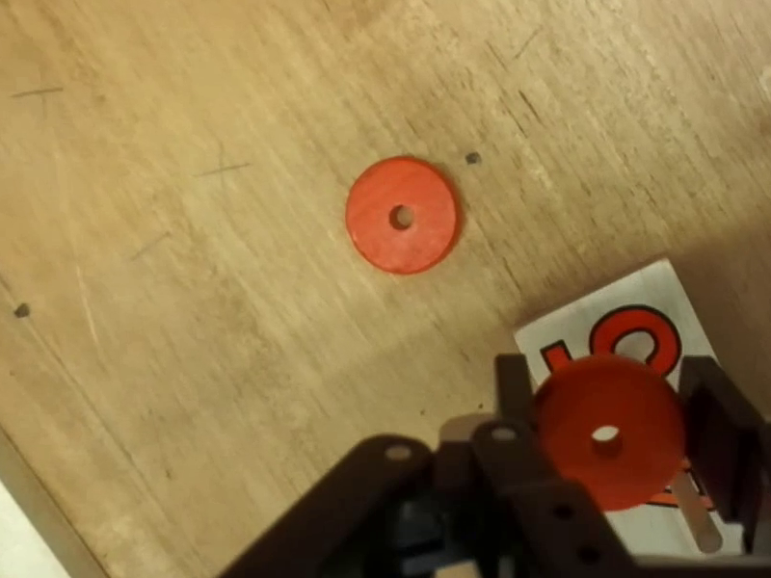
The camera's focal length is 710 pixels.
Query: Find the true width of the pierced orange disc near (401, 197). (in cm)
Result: 3.6 cm
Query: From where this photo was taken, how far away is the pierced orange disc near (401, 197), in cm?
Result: 22.1 cm
